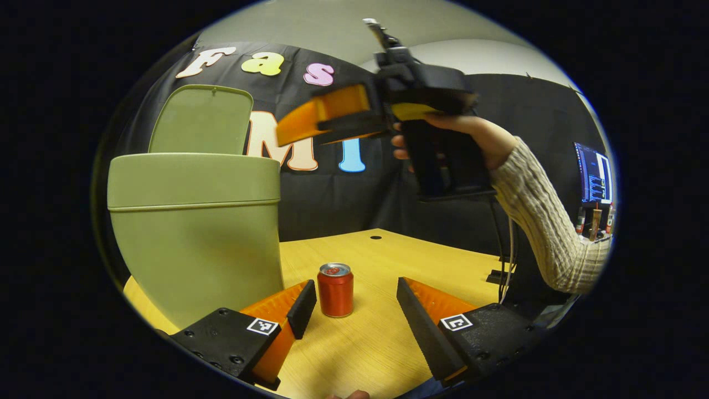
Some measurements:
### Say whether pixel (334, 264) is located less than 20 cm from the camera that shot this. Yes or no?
No

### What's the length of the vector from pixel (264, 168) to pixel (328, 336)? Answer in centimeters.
About 29.4 cm

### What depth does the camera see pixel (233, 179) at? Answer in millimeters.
About 123 mm

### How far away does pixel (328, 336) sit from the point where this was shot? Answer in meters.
About 0.212 m

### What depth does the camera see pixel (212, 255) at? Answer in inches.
About 4.7 in

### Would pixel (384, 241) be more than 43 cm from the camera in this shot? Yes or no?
Yes

